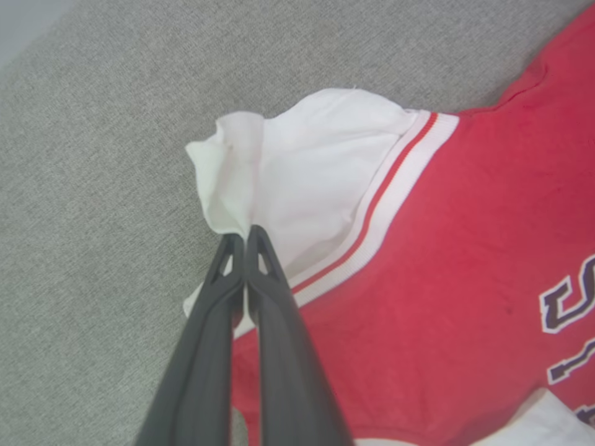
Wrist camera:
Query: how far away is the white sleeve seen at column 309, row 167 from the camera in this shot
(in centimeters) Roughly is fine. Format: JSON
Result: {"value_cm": 16}
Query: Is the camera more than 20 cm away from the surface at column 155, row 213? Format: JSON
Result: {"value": false}
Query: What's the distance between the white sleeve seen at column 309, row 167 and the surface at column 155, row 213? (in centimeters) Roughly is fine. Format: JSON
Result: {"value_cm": 8}
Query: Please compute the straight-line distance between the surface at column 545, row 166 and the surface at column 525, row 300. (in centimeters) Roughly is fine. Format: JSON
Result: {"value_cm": 7}
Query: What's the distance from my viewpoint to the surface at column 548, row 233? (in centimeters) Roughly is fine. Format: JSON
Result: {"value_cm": 18}
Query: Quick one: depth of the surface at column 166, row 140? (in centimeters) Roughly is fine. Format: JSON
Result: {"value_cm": 16}
